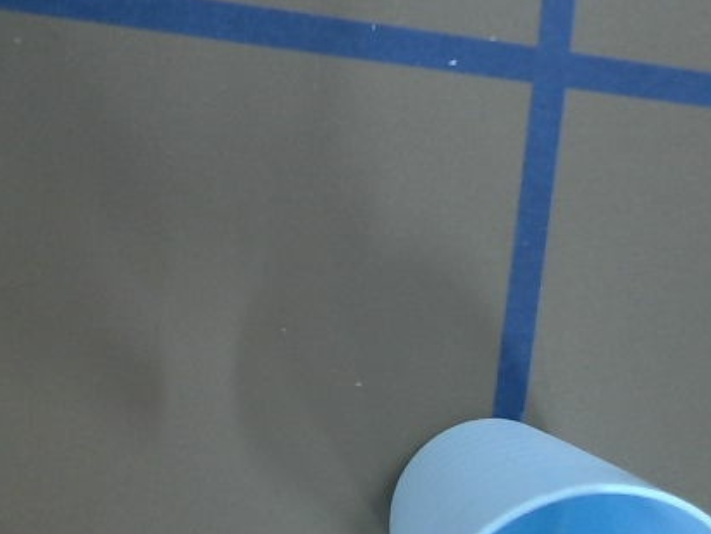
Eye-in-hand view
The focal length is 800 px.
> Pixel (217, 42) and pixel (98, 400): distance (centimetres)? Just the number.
10.2
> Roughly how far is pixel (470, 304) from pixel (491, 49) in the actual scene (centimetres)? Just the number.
7.3
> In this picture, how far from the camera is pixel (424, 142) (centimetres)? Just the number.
22.6
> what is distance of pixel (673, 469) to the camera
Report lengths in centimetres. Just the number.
24.5
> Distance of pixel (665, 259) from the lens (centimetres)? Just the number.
23.8
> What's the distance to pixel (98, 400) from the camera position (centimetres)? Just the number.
22.3
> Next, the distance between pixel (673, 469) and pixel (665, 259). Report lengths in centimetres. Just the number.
6.7
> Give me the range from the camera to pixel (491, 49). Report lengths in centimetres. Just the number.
22.5
